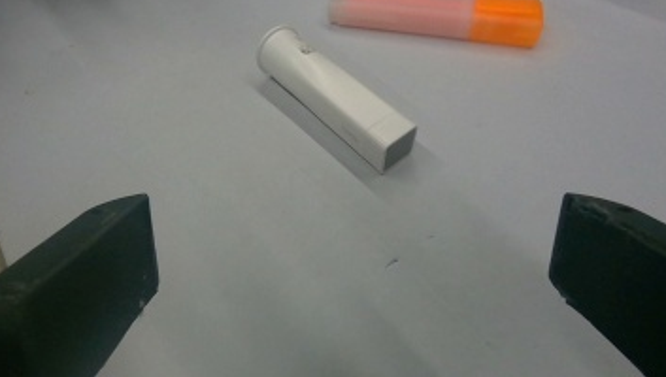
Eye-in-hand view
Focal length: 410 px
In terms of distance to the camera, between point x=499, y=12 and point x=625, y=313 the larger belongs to point x=499, y=12.
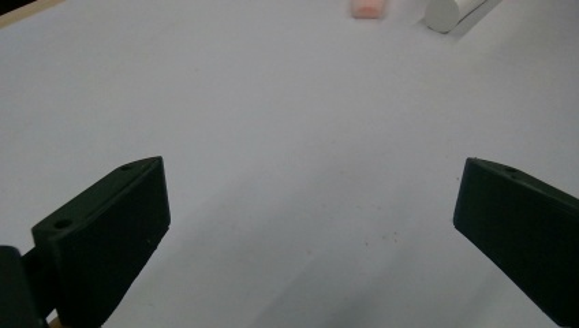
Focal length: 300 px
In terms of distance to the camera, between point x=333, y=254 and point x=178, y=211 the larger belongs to point x=178, y=211.
